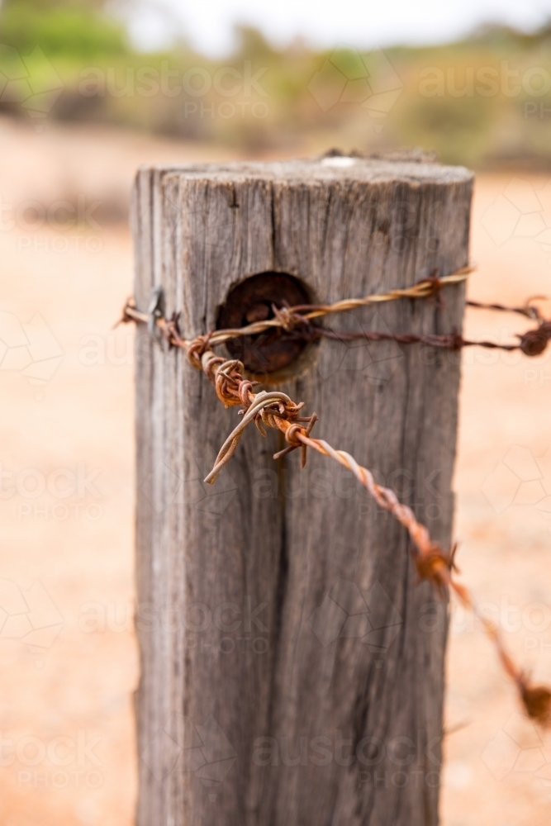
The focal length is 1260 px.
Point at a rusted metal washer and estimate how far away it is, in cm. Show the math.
Position in the image: (261, 310)
Opposite edges: (261, 374), (265, 272)
Apparent span = √((265 - 261)² + (374 - 272)²) = 102 px
Real span ≈ 4.6 cm
Depth = focal length · real span / apparent span = 1260 · 4.6 / 102 = 56.8 cm
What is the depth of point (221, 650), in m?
0.606
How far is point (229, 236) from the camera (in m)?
0.555
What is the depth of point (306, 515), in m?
0.596
